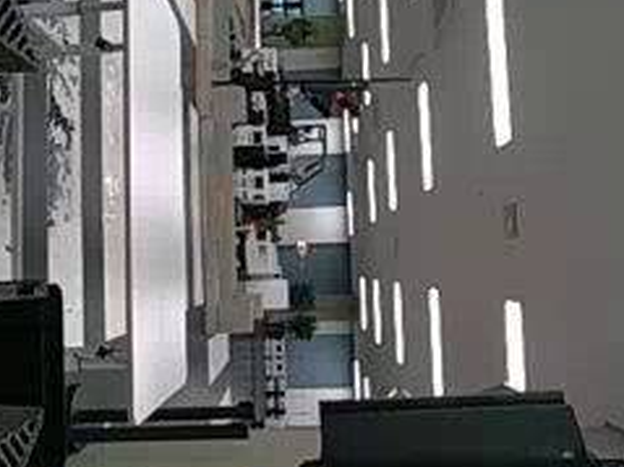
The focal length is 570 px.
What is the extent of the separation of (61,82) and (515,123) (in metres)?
3.14

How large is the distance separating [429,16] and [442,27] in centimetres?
60.5

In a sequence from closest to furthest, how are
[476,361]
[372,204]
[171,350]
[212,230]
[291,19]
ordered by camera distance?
[171,350], [476,361], [212,230], [372,204], [291,19]

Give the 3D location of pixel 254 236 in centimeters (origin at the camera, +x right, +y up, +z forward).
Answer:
(-96.8, -4.3, 937.9)

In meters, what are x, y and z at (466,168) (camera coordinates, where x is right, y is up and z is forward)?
(1.411, 0.607, 5.442)

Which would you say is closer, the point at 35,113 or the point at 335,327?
the point at 35,113

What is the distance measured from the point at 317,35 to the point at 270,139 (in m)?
2.32

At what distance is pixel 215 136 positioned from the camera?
711.8cm

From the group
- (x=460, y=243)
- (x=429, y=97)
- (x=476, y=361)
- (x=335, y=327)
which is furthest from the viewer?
(x=335, y=327)

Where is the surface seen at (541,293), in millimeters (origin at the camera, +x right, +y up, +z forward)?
(1499, -396, 3906)

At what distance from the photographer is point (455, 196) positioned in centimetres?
577.0

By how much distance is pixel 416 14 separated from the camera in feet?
23.62

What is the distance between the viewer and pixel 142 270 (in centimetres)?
131.7

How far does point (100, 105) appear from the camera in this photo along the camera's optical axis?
326.8cm

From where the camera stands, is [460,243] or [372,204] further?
[372,204]

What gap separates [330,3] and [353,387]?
25.828 ft

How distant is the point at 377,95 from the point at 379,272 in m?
3.07

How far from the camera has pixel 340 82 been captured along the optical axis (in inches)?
263.38

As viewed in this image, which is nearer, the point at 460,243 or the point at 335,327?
the point at 460,243

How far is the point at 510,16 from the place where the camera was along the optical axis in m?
4.34

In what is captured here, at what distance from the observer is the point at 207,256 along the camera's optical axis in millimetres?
6986

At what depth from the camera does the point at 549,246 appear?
149.07 inches

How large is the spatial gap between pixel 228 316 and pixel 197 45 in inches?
127.59
